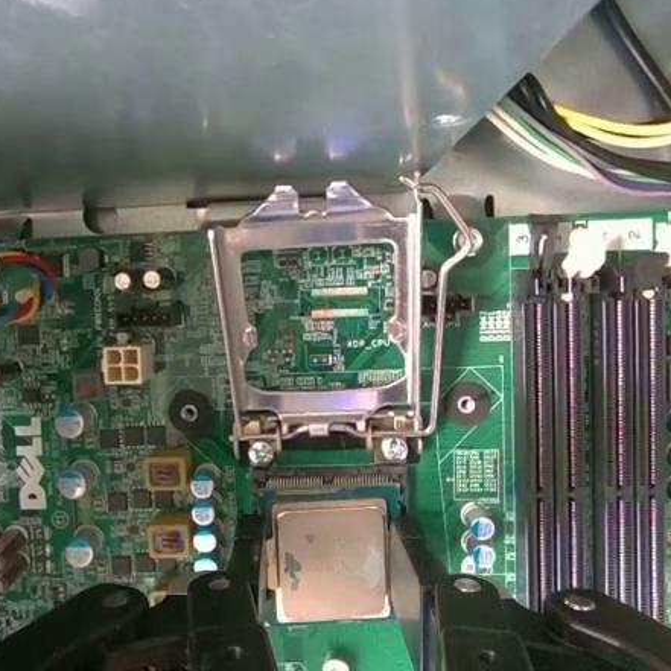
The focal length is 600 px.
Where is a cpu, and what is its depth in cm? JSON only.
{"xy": [330, 560], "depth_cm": 15.7}
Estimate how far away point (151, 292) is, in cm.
16.2
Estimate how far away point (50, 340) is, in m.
0.166
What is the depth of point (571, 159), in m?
0.147
